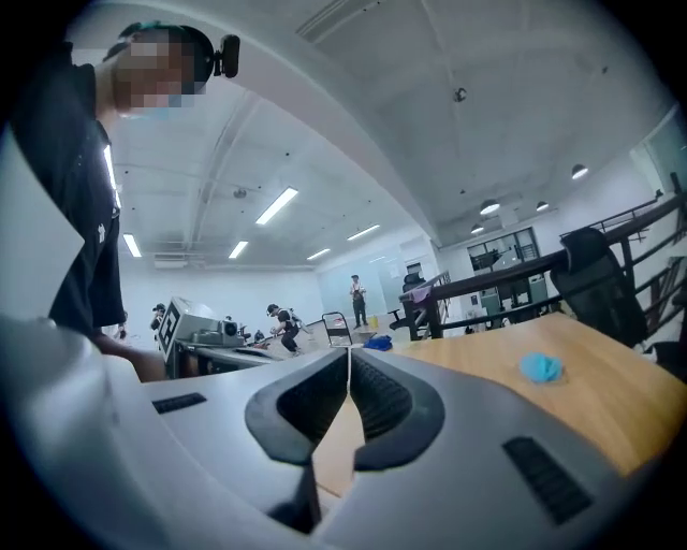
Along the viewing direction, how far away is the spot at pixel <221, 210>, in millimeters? Estimated at 3211 mm.
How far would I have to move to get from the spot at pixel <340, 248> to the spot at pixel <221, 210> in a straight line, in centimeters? That's roughly 456.7 cm.
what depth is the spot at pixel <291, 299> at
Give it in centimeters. 674.7 cm or so.
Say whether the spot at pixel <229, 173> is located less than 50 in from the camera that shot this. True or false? False.
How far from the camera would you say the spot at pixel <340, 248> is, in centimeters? I'd estimate 680.2 cm.
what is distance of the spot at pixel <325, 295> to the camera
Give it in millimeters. The depth is 7233 mm.
